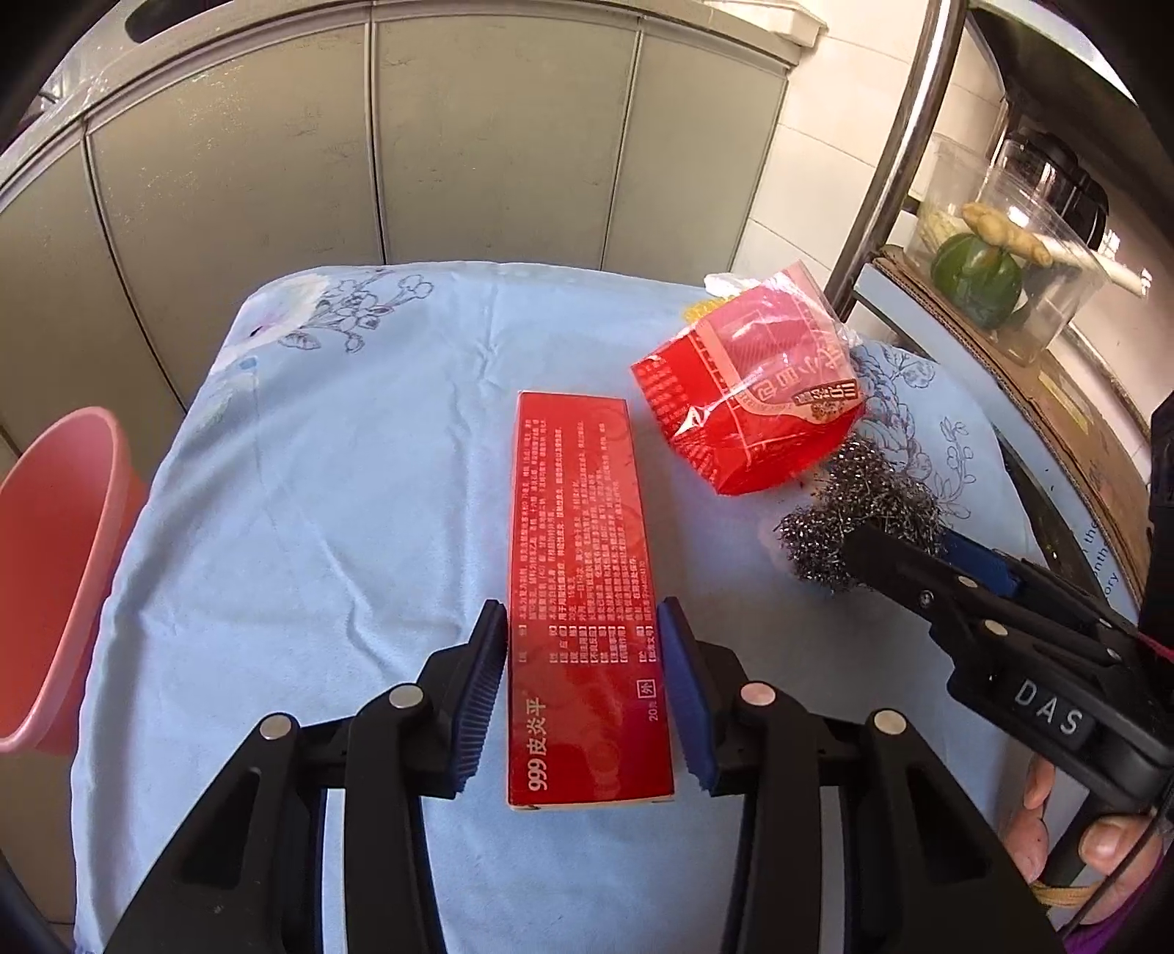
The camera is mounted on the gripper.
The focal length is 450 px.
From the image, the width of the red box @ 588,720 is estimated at 0.04 metres.
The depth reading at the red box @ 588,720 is 0.10 metres.
